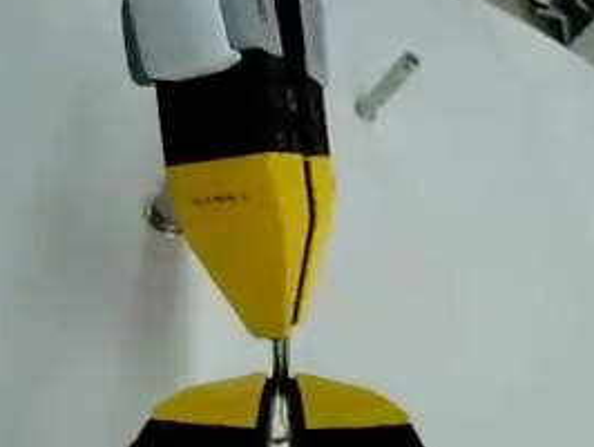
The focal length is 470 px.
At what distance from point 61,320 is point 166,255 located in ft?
0.203

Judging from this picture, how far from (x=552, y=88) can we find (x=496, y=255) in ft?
1.215

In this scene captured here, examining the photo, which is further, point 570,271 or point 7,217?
point 570,271

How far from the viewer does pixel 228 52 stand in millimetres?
84

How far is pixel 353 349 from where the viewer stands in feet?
0.826

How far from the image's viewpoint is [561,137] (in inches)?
19.96

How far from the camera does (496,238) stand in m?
0.354

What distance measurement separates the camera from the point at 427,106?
395 millimetres

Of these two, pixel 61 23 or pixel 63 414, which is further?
pixel 61 23

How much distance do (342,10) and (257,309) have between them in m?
0.380

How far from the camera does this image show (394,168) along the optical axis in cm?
33.4

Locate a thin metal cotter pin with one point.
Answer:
(280,358)

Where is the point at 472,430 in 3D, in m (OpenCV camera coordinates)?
(0.109, 0.130, 0.261)

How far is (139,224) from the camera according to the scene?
22.9 cm

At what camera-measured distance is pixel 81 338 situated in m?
0.191

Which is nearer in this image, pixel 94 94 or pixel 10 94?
pixel 10 94

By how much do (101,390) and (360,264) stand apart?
16.2cm

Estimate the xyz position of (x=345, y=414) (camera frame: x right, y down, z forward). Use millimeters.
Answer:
(10, 41, 95)
